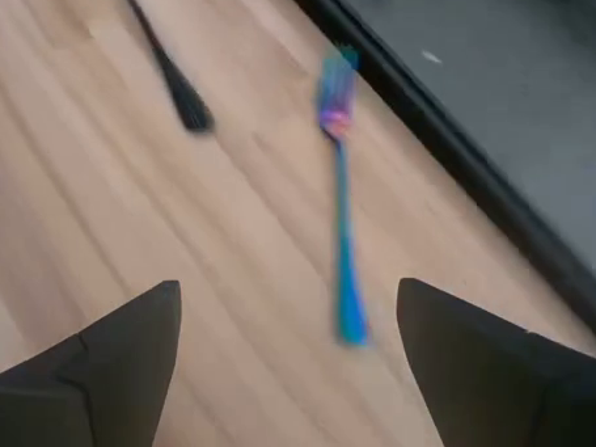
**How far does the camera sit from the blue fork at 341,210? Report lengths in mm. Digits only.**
275

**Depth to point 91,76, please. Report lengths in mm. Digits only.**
251

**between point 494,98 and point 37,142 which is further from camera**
point 494,98

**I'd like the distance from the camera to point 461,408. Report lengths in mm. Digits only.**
83

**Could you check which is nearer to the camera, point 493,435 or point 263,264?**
point 493,435

